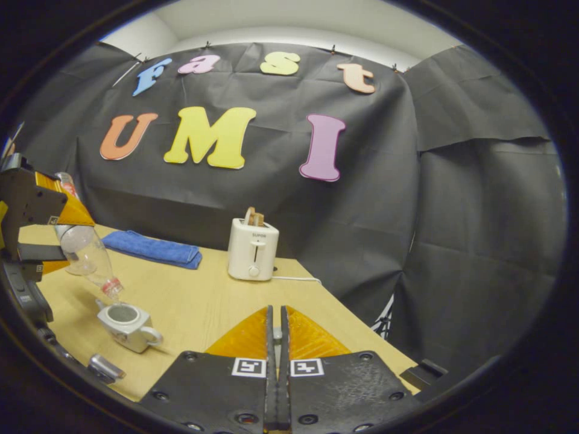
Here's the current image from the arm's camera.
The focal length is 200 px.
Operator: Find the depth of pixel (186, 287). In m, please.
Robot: 0.390 m
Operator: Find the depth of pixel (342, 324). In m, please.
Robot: 0.332 m
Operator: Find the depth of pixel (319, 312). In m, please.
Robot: 0.380 m
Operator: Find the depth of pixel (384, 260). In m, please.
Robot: 0.734 m
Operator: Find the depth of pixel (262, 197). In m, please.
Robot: 0.724 m
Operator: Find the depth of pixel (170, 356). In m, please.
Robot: 0.158 m
